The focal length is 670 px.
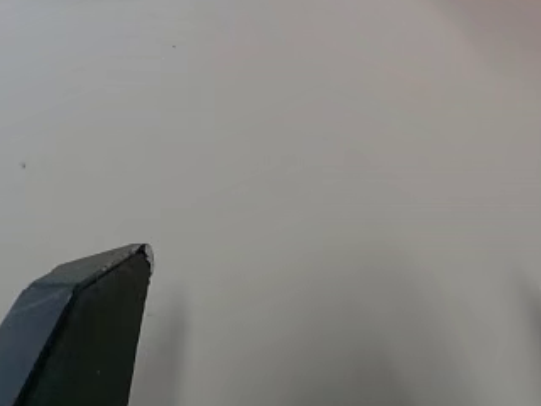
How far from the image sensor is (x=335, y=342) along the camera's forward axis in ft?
0.404

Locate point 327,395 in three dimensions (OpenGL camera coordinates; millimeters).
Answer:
(10, -34, -116)

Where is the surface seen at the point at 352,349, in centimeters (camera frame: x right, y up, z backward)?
(1.5, -2.7, -12.2)

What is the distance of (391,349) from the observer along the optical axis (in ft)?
0.400

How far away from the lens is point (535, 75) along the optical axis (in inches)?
7.23

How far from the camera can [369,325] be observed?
126mm

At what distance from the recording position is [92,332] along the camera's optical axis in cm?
7.9

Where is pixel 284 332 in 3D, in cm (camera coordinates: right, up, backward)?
(0.3, -2.4, -12.5)

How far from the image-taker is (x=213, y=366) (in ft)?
0.394

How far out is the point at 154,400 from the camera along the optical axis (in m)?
0.116

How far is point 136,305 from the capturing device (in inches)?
3.95

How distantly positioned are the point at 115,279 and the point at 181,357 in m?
0.035

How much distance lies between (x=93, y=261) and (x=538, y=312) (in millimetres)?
84

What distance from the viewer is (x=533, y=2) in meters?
0.211
